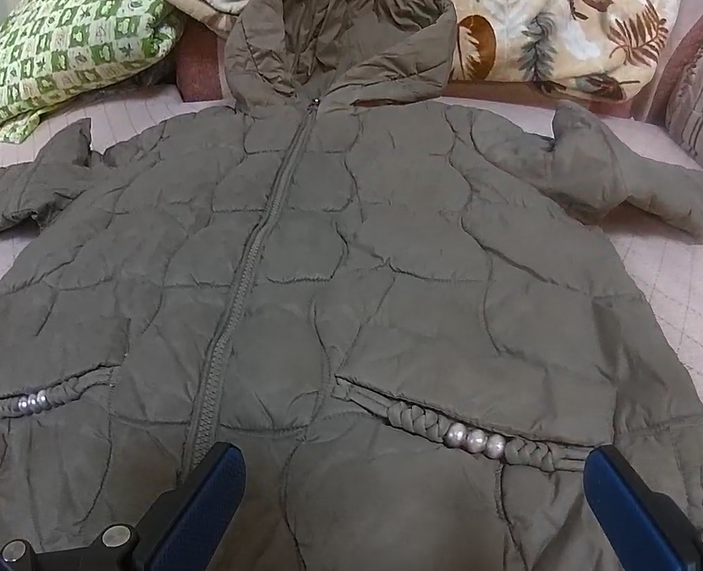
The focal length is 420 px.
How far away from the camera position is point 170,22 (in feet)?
1.77

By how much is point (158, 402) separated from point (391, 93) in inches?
16.54

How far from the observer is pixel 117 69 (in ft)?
1.77

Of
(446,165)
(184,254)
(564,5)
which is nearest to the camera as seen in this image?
(184,254)

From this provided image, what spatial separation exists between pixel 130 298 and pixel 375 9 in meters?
0.50

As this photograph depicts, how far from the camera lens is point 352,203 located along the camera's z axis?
0.33 meters

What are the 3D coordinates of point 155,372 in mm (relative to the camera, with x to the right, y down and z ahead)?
(-106, 43, 205)

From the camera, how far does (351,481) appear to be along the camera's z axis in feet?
0.53

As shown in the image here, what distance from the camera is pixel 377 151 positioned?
15.63 inches

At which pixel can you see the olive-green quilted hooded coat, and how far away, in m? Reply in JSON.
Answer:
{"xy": [352, 291], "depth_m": 0.245}

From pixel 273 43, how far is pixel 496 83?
1.080 ft

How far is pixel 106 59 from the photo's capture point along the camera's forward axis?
0.51 meters

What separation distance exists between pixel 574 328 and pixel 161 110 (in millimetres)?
666

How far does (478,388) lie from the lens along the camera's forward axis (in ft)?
0.62

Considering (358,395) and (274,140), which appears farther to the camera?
(274,140)

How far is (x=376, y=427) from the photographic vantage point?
7.17 inches

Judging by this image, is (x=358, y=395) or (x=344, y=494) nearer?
(x=344, y=494)

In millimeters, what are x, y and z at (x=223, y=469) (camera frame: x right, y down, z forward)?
(-35, 46, 98)
